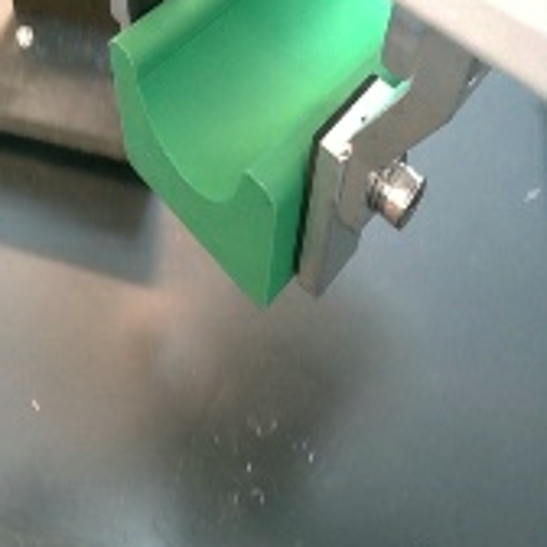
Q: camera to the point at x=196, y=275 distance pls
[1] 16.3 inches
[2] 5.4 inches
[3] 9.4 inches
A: [3]
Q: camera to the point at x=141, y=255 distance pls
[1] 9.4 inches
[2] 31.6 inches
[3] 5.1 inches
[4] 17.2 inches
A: [1]
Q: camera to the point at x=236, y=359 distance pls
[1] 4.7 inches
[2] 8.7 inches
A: [2]
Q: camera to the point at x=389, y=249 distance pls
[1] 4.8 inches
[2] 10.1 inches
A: [2]
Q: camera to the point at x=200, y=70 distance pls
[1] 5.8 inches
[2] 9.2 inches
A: [1]
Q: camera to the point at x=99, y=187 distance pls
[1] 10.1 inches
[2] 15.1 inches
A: [1]
